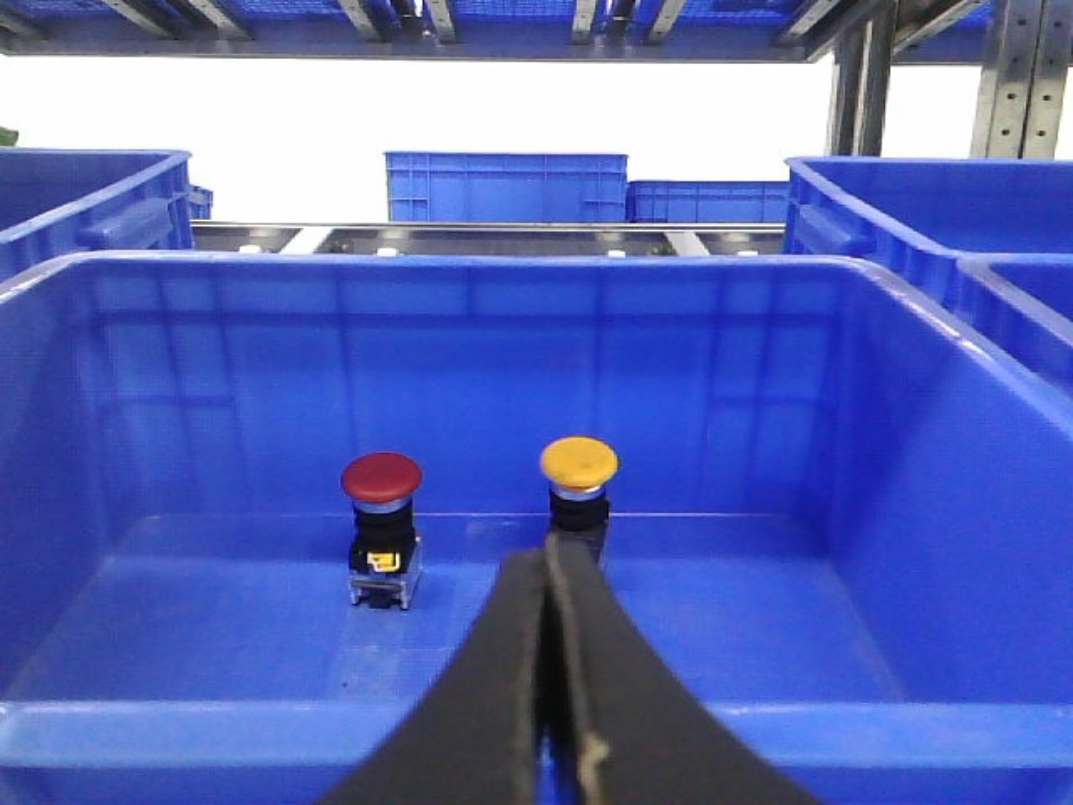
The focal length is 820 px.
Ignore everything else; how wide is the red button at (381, 478)? Reply in plain English. -> 38 millimetres or so.
how far apart the yellow button at (579, 462) and the red button at (381, 478)
Reply in plain English. -> About 97 millimetres apart.
